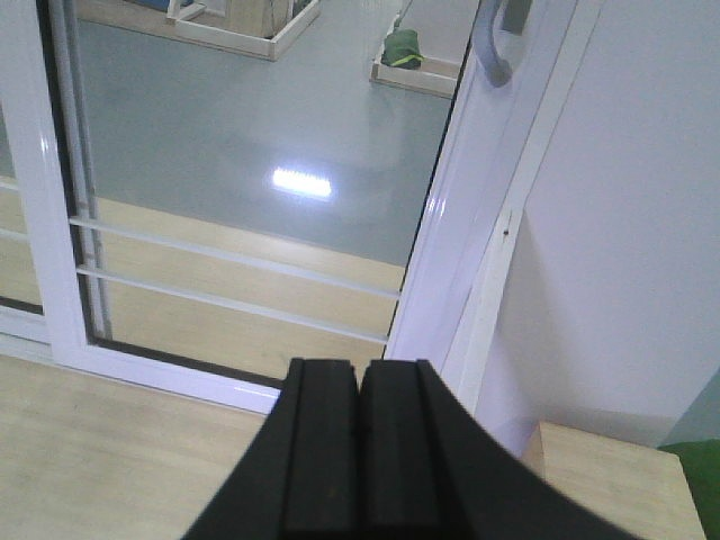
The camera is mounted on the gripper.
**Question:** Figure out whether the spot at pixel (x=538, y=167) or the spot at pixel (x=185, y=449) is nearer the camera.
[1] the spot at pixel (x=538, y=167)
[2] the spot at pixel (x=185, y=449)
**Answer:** 1

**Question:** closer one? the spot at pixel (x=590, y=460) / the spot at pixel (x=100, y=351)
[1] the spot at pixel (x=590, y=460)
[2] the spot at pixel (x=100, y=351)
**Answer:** 1

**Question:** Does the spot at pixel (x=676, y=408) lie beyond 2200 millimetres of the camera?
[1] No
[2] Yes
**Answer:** 1

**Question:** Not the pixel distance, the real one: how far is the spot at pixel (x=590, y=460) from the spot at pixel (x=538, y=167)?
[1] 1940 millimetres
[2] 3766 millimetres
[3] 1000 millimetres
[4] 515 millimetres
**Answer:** 4

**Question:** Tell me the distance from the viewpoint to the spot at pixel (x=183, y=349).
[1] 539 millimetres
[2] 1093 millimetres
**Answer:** 2

